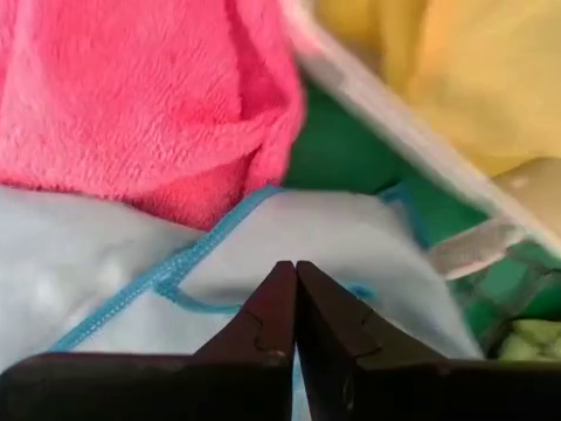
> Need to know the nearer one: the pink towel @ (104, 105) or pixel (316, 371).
pixel (316, 371)
